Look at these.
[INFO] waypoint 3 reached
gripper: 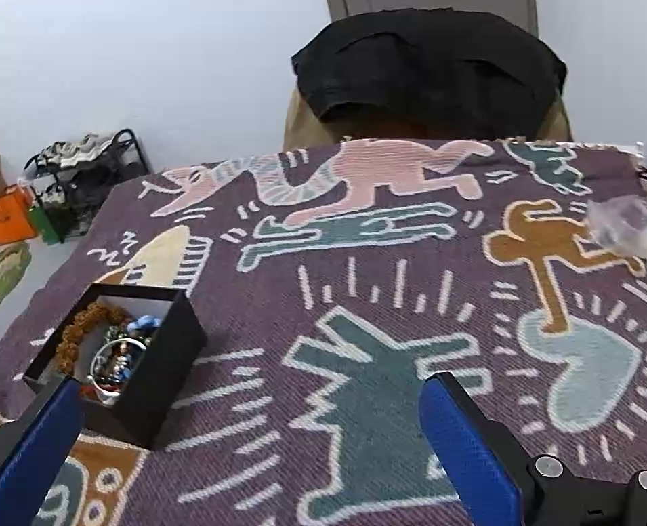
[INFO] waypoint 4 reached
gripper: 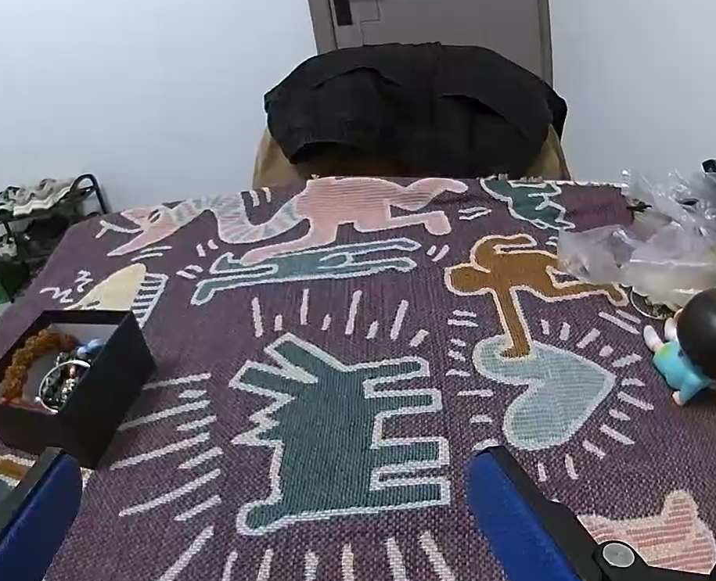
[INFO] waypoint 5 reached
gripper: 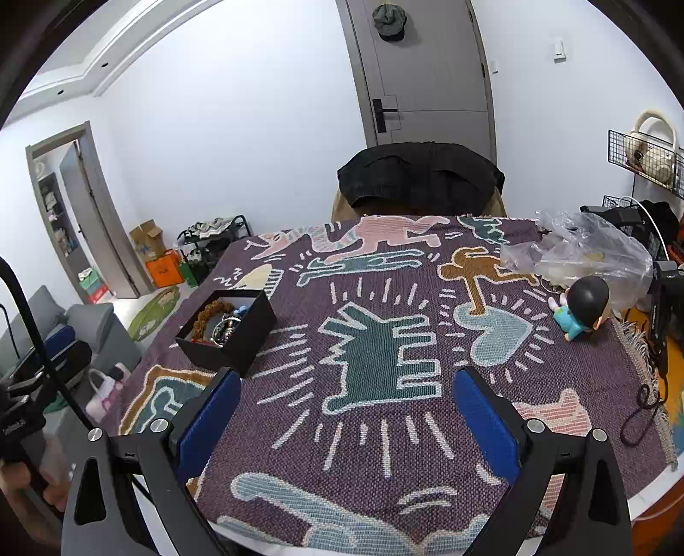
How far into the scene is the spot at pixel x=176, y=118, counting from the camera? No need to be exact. 1520 mm.
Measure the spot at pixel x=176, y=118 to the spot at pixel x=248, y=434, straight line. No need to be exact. 2291 mm.
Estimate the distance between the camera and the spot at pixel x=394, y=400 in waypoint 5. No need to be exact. 248 mm.
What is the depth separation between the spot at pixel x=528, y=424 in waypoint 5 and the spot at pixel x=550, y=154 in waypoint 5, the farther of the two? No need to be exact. 765 mm.
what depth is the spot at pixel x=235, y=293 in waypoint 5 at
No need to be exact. 386 mm.
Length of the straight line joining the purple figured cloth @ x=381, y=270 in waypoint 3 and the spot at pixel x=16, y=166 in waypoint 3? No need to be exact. 2458 mm.
